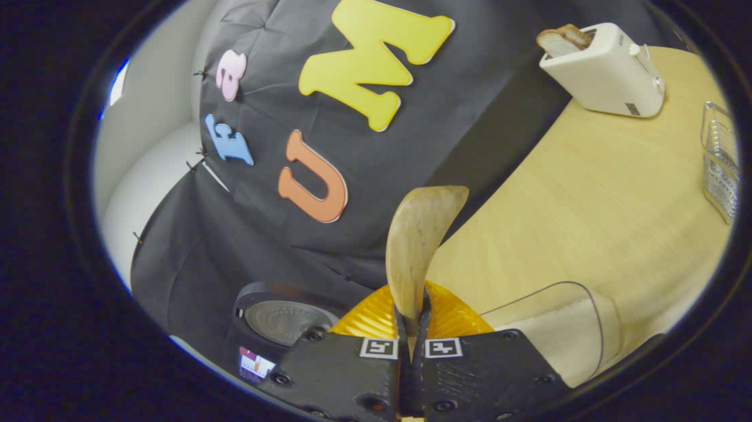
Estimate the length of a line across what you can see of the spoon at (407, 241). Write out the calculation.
Actual span ≈ 2.4 cm
Edge pixels: (388, 234), (435, 253)
Span in pixels = √((435 - 388)² + (253 - 234)²) = 51 px
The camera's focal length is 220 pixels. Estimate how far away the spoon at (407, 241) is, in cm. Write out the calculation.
Depth = focal length · actual span / span in pixels = 220 · 2.4 / 51 = 10.4 cm
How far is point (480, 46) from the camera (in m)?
0.346
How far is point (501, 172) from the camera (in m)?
0.558
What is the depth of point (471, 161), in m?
0.547
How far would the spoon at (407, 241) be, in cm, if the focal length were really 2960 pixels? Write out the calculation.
Depth = focal length · actual span / span in pixels = 2960 · 2.4 / 51 = 139.3 cm
